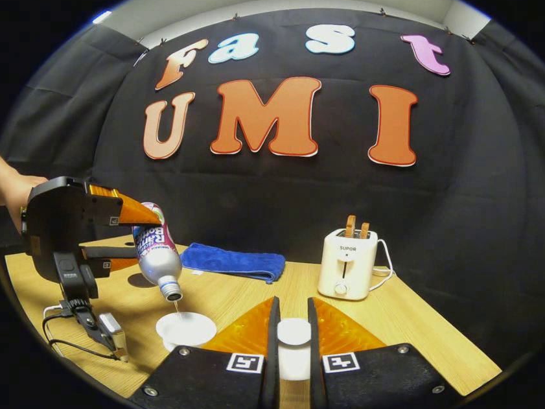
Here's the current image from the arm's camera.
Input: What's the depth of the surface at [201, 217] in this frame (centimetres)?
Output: Depth: 74.1 centimetres.
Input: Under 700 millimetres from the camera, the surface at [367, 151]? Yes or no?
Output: yes
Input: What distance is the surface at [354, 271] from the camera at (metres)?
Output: Approximately 0.401 metres.
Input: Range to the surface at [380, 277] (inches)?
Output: About 21.0 inches from the camera.
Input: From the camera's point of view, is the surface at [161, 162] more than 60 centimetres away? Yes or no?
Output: yes
